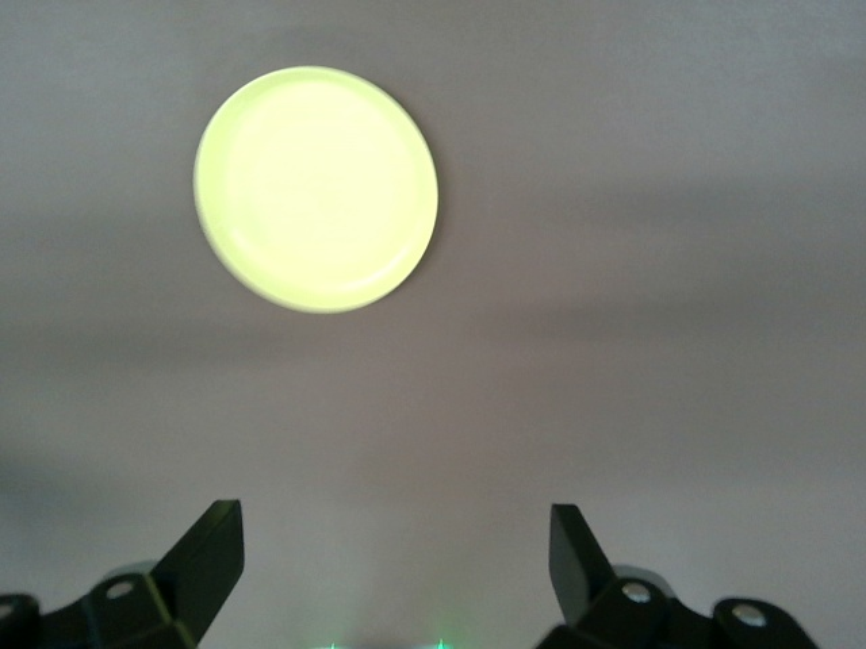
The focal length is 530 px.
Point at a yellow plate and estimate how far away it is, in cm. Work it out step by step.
Position in the image: (317, 195)
Edge pixels: (316, 68), (316, 311)
Span in pixels = 311 - 68 = 243 px
Real span ≈ 18.9 cm
Depth = focal length · real span / span in pixels = 530 · 18.9 / 243 = 41.2 cm
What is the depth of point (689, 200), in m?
0.427
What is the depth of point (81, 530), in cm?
55.0
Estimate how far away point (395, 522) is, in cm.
55.1
